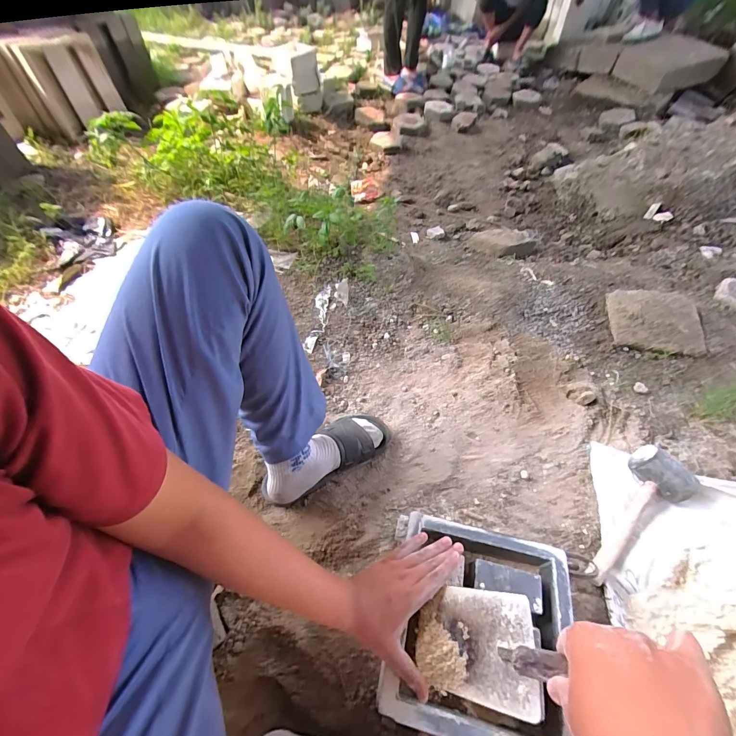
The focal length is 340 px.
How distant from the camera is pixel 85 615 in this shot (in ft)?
0.753

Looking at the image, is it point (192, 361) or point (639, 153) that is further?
point (639, 153)

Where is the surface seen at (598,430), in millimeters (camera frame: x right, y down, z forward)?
(517, 140, 764)

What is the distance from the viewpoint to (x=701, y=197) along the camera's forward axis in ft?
4.234

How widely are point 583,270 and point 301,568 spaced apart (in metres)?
1.230

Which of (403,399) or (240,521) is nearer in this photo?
(240,521)

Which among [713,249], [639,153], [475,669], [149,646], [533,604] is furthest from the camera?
[639,153]

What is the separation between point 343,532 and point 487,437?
1.223 feet

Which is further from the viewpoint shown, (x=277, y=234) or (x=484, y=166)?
(x=484, y=166)

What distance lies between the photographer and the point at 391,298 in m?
1.005

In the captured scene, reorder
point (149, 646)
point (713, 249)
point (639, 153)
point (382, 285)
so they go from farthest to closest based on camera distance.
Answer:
1. point (639, 153)
2. point (713, 249)
3. point (382, 285)
4. point (149, 646)

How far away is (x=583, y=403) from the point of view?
0.799 metres

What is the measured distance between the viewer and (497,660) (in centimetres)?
39.7

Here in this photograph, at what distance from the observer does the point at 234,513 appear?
368 mm

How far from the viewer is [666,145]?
1.505 meters

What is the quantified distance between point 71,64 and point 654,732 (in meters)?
2.818

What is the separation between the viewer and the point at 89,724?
200mm

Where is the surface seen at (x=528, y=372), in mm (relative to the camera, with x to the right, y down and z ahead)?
(408, 12, 864)

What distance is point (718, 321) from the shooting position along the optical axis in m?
0.892

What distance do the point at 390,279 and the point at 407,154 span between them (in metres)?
1.630

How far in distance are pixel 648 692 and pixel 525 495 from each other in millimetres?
501

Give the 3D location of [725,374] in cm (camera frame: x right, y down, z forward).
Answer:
(84.4, 1.6, 80.5)

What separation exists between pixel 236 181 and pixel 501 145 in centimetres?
199.9
